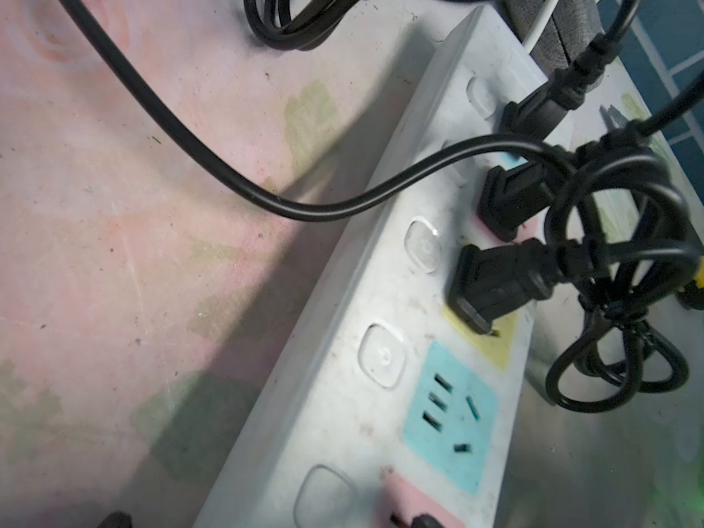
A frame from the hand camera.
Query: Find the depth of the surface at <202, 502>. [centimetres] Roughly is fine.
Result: About 9 centimetres from the camera.
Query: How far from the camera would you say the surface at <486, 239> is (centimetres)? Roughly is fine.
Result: Estimated at 16 centimetres.
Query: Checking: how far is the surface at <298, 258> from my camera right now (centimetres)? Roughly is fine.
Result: Close to 14 centimetres.
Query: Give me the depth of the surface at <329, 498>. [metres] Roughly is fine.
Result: The depth is 0.09 metres.
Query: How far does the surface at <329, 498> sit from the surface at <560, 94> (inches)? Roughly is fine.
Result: I'd say 6 inches.
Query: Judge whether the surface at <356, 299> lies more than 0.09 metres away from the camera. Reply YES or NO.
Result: YES
